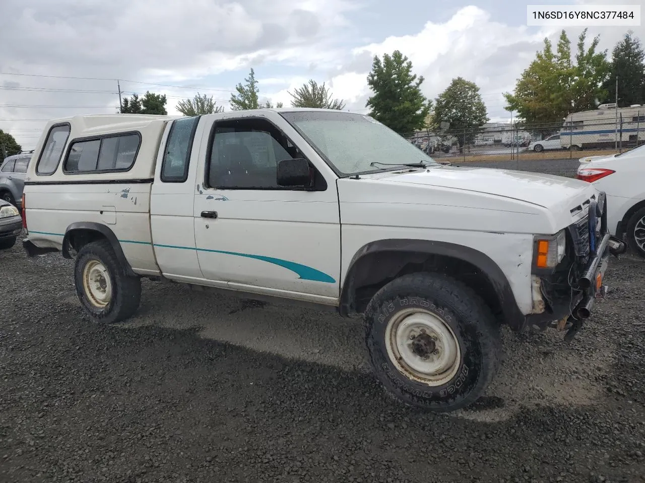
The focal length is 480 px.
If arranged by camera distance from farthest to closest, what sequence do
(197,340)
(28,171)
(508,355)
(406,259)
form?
(28,171), (197,340), (508,355), (406,259)

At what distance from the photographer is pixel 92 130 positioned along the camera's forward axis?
16.8 feet

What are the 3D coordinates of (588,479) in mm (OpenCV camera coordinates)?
(1341, 1202, 2396)

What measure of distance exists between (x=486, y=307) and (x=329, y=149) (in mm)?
1590

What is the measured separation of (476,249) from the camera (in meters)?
2.82

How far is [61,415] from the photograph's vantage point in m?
3.26

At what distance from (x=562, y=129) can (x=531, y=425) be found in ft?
81.4

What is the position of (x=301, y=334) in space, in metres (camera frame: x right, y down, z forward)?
(-0.20, 0.88, 4.48)

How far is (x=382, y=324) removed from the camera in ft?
10.4

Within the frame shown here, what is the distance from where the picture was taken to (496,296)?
118 inches

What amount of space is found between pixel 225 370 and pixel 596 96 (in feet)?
136

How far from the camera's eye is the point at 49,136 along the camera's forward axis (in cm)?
552

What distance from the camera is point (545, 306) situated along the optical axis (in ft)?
9.05

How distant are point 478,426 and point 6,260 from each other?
8.96 meters

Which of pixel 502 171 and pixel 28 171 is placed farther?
pixel 28 171

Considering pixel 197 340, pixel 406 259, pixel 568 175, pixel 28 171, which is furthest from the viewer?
pixel 568 175

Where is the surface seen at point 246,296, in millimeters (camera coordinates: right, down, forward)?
(-651, 469, 4086)

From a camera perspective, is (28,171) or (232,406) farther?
(28,171)

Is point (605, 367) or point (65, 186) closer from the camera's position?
point (605, 367)

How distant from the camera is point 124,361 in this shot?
408cm

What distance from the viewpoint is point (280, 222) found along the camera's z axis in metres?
3.56

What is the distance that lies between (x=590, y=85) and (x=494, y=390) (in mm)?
40719

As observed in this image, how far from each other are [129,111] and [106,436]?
42893mm
